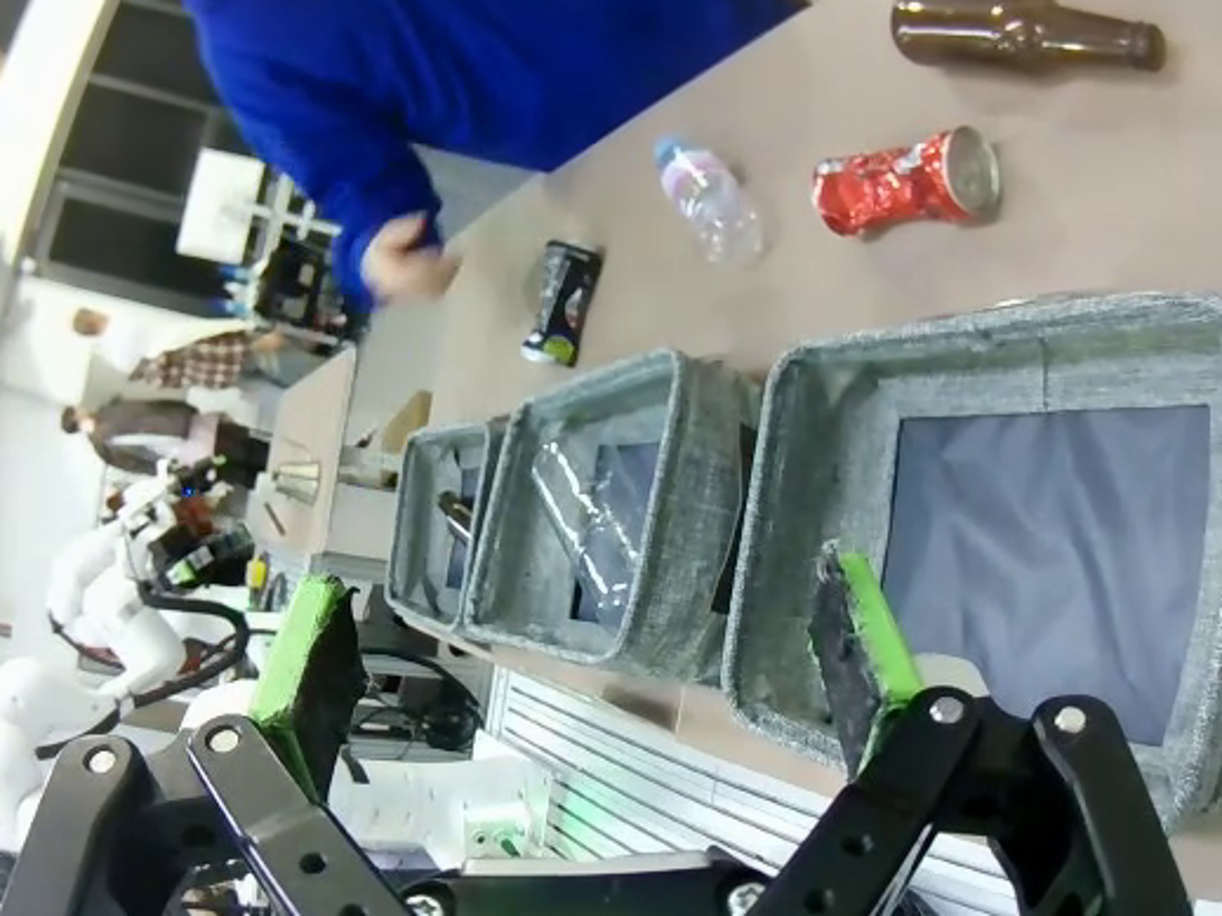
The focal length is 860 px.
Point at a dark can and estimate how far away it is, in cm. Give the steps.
Location: (563, 302)
Endpoints: (547, 364), (576, 245)
Apparent size = √((576 − 547)² + (364 − 245)²) = 122 px
Physical size ≈ 12.7 cm
Distance = focal length × physical size ÷ apparent size = 860 × 12.7 ÷ 122 = 89.5 cm
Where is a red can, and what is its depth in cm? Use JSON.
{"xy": [907, 180], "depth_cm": 47.5}
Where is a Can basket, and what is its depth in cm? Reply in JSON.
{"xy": [985, 370], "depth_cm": 43.3}
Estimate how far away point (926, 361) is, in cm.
45.0
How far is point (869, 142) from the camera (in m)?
0.568
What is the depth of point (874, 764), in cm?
9.5
